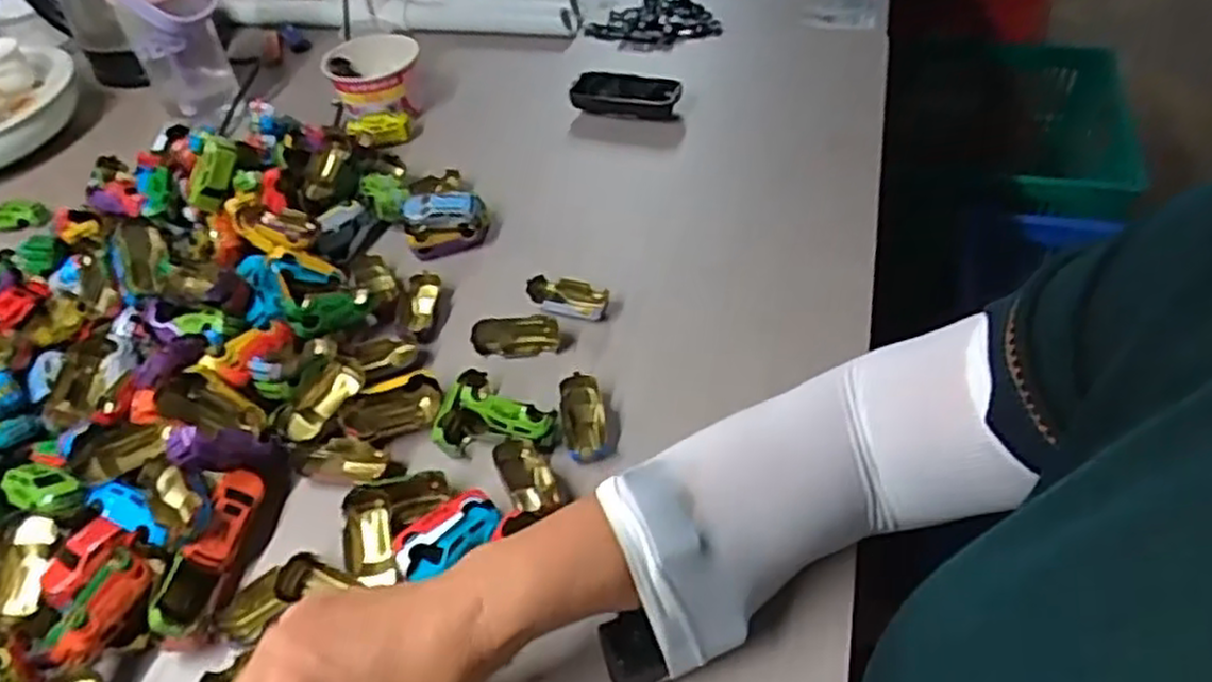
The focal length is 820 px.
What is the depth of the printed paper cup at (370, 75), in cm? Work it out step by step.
Opposite edges: (322, 73), (418, 73)
Actual size ≈ 9.9 cm
Size in pixels = 418 − 322 = 96 px
Distance from the camera = focal length × actual size / size in pixels = 820 × 9.9 / 96 = 84.6 cm
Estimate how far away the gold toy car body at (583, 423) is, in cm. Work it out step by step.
Opposite edges: (579, 372), (590, 463)
Actual size ≈ 6.1 cm
Size in pixels = √((590 − 579)² + (463 − 372)²) = 92 px
Distance from the camera = focal length × actual size / size in pixels = 820 × 6.1 / 92 = 54.4 cm
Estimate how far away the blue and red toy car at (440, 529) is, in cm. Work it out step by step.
Opposite edges: (398, 570), (495, 504)
Actual size ≈ 6.9 cm
Size in pixels = √((495 − 398)² + (570 − 504)²) = 117 px
Distance from the camera = focal length × actual size / size in pixels = 820 × 6.9 / 117 = 48.4 cm
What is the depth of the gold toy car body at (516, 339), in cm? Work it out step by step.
Opposite edges: (469, 340), (562, 334)
Actual size ≈ 6.9 cm
Size in pixels = √((562 − 469)² + (340 − 334)²) = 93 px
Distance from the camera = focal length × actual size / size in pixels = 820 × 6.9 / 93 = 60.8 cm
